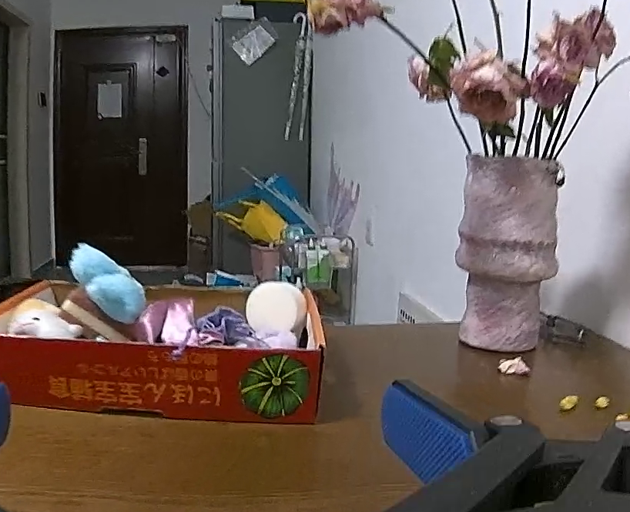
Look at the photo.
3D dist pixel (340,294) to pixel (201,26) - 11.0 ft.
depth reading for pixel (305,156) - 10.7 ft.
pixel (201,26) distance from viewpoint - 15.3 ft.
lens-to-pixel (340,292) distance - 7.7 ft.
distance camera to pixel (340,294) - 7.7 ft.
